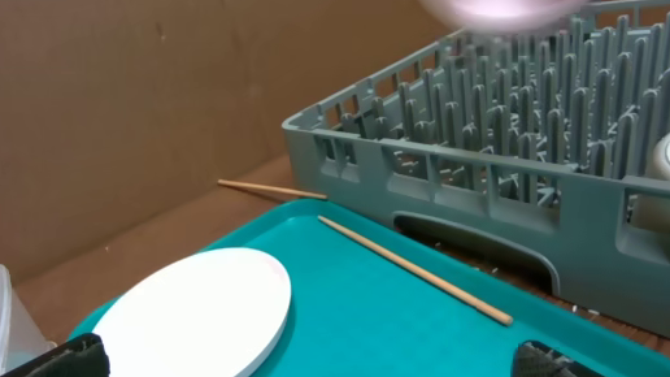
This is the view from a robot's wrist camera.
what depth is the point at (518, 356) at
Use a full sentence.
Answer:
The estimated depth of the point at (518, 356) from the camera is 3.7in.
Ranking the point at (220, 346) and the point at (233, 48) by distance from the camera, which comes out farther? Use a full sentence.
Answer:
Out of the point at (220, 346) and the point at (233, 48), the one further from the camera is the point at (233, 48).
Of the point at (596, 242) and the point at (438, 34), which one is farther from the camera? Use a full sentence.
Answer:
Measured from the camera, the farther of the point at (438, 34) and the point at (596, 242) is the point at (438, 34).
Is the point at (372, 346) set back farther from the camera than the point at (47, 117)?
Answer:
no
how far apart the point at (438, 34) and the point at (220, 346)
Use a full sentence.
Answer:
distance from the point at (438, 34) to the point at (220, 346) is roughly 27.9in
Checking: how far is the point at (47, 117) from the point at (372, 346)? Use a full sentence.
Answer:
The Euclidean distance from the point at (47, 117) to the point at (372, 346) measures 18.3in.
